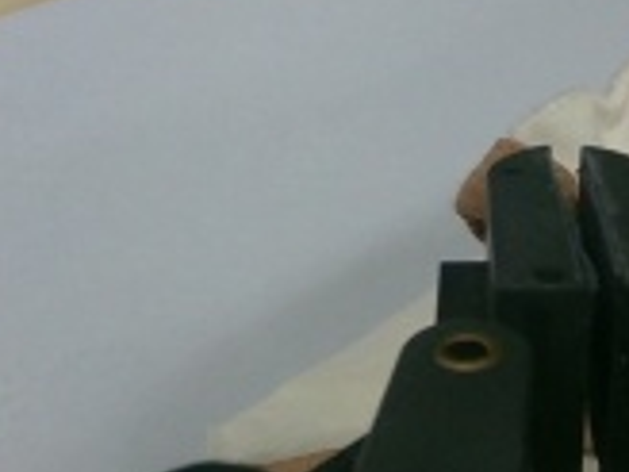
Calculate the distance from the spot at (x=116, y=143) to the spot at (x=316, y=312). I need it in centimeters. Answer: approximately 9.4 centimetres
The spot at (x=366, y=44) and the spot at (x=301, y=397): which is further from the camera? Answer: the spot at (x=366, y=44)
The spot at (x=1, y=331) and the spot at (x=381, y=132): distance in centimeters? Answer: approximately 11.9 centimetres
how far apart the spot at (x=366, y=21) and the spot at (x=366, y=44)
I need it in centimeters. Answer: approximately 1.5 centimetres
